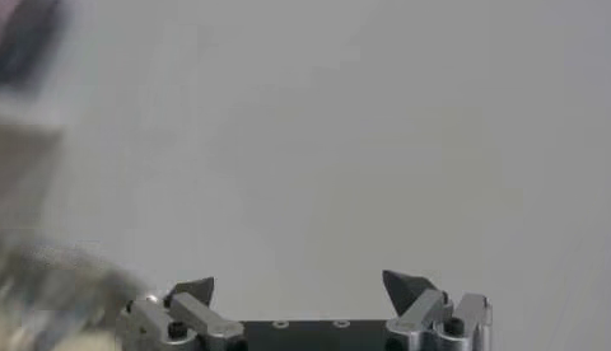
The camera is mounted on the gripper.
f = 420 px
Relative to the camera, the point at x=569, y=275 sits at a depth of 406mm.
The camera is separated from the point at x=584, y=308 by 395mm.
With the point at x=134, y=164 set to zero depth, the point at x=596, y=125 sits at -296mm.
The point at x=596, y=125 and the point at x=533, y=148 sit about 56mm from each other.
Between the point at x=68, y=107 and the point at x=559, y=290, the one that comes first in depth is the point at x=559, y=290.
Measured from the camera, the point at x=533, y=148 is 444mm away.
